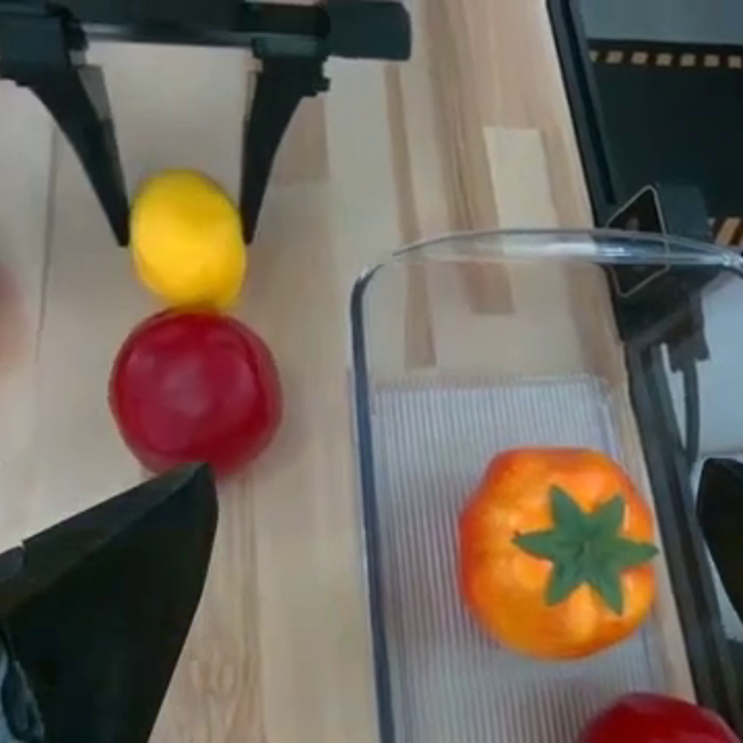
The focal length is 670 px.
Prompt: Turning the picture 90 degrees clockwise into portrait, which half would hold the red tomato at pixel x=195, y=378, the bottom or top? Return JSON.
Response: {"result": "top"}

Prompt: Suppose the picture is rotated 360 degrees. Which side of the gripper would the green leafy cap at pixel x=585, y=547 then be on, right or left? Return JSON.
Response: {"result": "right"}

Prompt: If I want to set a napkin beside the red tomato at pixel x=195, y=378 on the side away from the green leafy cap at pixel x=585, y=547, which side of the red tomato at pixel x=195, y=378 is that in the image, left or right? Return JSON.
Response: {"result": "left"}

